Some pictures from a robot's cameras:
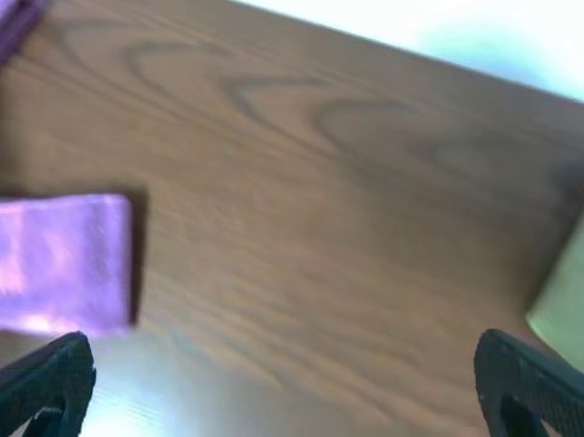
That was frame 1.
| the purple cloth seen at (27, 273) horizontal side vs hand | left |
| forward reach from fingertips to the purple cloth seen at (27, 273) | 18.4cm |
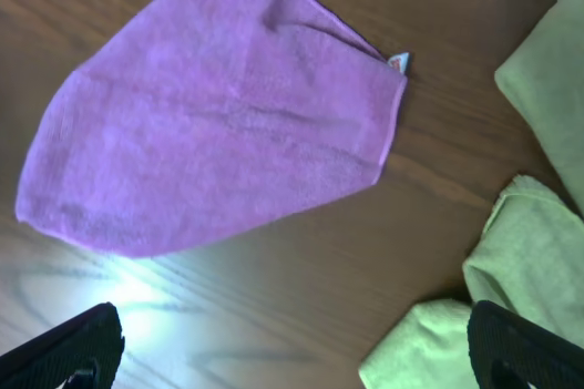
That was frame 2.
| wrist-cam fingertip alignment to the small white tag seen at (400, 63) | right 9.3cm, up 4.8cm |
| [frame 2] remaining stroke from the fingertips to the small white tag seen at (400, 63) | 25.5cm |
